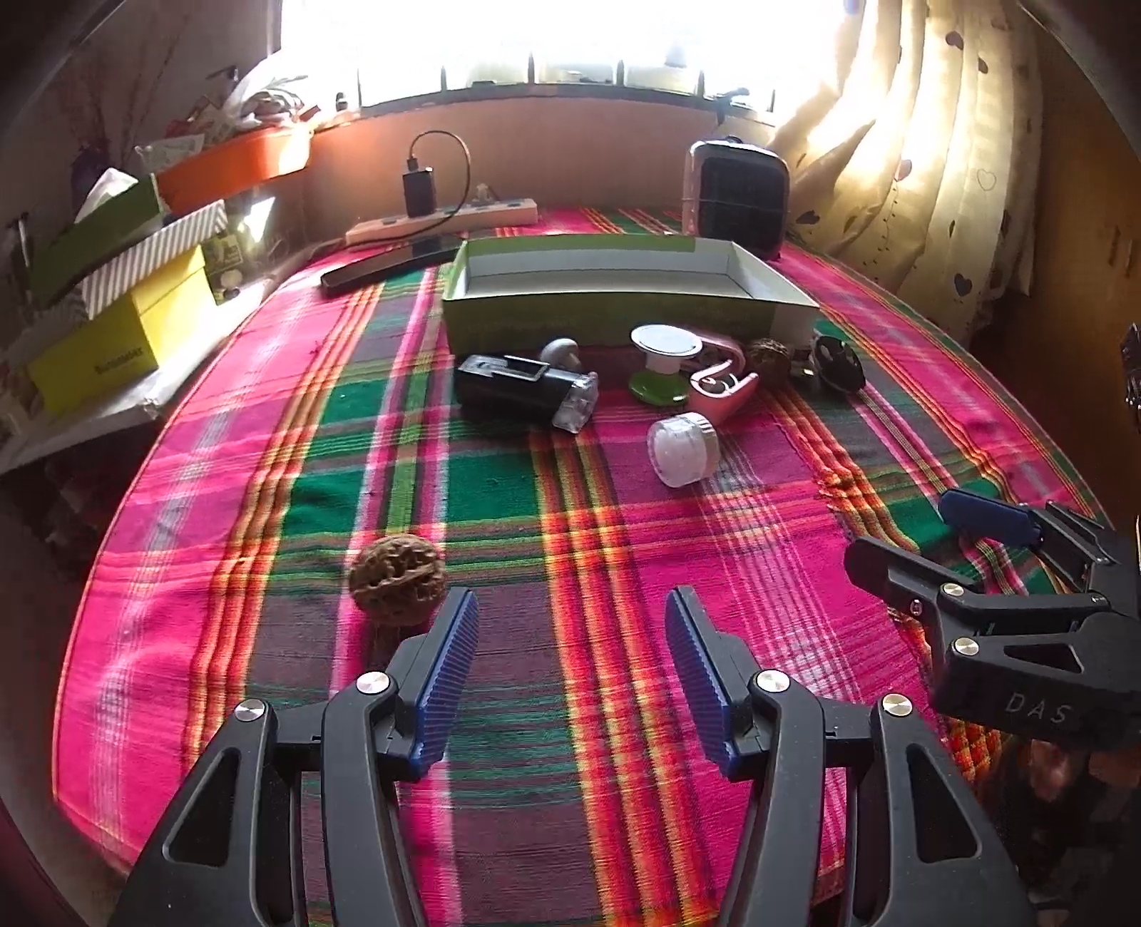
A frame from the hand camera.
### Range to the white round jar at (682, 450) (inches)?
Estimated at 6.4 inches.

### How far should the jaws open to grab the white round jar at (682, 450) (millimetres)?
The white round jar at (682, 450): about 28 millimetres.

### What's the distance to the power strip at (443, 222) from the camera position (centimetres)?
Estimated at 46.9 centimetres.

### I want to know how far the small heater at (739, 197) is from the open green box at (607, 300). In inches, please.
11.3 inches

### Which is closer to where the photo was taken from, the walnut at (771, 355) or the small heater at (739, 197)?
the walnut

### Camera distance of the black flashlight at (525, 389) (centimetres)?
I'd say 19.3 centimetres.

